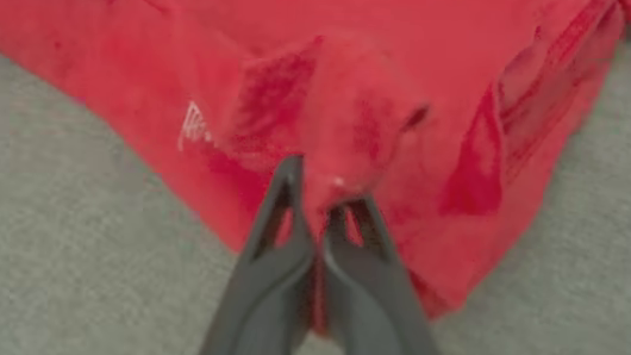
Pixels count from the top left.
point (98, 281) observed depth (cm):
19
point (561, 192) z-depth (cm):
21
point (564, 335) depth (cm):
18
point (177, 278) ↔ point (86, 76) distance (cm):
9
measured depth of point (144, 244) (cm):
20
